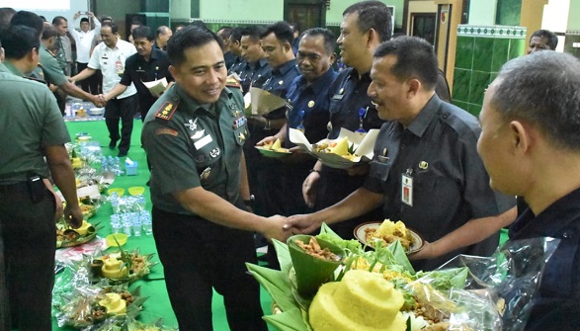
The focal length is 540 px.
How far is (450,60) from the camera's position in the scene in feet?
29.1

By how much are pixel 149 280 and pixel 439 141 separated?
2215 mm

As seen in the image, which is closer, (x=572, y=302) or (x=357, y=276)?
(x=572, y=302)

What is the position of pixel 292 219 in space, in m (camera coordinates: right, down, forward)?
(0.01, 0.22, 2.20)

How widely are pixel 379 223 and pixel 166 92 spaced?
1005 mm

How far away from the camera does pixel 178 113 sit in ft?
6.78

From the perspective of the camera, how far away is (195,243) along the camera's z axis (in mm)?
2154

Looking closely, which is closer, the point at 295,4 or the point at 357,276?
the point at 357,276

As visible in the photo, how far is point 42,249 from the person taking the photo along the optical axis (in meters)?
2.31

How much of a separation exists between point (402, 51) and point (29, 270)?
5.84ft

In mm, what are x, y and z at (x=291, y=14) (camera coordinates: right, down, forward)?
(35, -2730, 9784)

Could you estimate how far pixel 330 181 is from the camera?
2.93 m

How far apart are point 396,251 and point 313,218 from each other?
561mm

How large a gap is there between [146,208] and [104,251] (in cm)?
126

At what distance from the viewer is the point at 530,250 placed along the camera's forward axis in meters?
1.06

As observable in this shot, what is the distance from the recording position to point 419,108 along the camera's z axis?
2076 mm

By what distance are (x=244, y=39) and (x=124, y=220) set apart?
1.95 meters

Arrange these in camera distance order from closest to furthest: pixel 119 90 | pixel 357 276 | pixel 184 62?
1. pixel 357 276
2. pixel 184 62
3. pixel 119 90

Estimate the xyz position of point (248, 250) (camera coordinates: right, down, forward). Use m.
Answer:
(-0.17, 0.36, 2.27)

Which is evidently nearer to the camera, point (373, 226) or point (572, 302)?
point (572, 302)

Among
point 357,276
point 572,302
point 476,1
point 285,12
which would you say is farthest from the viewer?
point 285,12

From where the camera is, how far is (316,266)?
4.61ft

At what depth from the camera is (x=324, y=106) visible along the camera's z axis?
3414 millimetres
